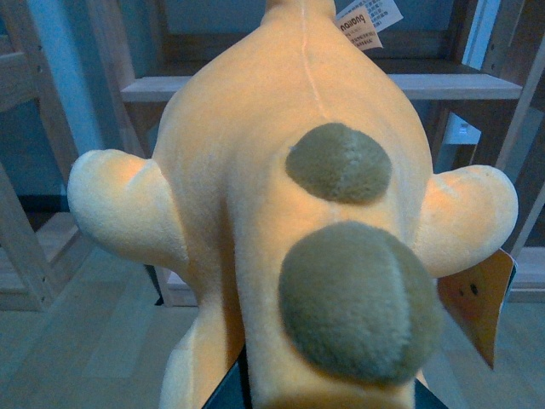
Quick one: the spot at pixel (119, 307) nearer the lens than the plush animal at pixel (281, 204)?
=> No
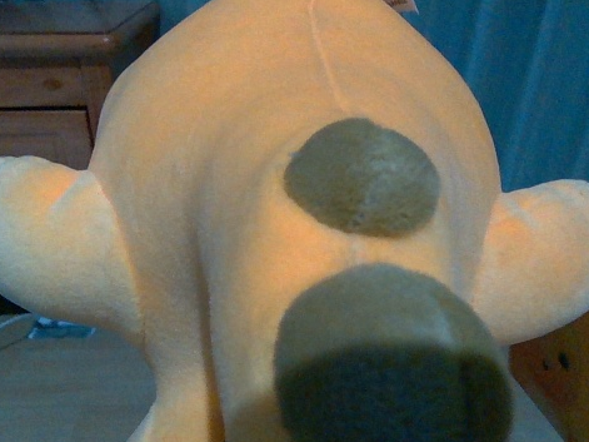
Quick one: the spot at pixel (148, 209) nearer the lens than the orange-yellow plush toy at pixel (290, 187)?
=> No
